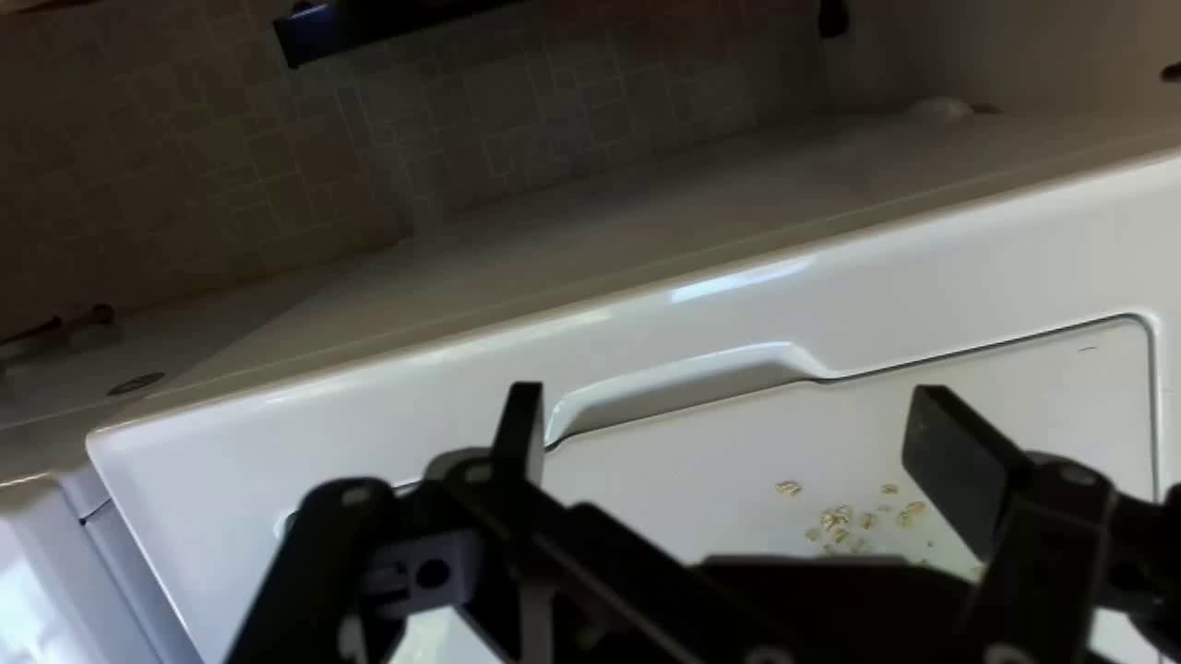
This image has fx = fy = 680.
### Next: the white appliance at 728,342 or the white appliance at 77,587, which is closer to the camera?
the white appliance at 728,342

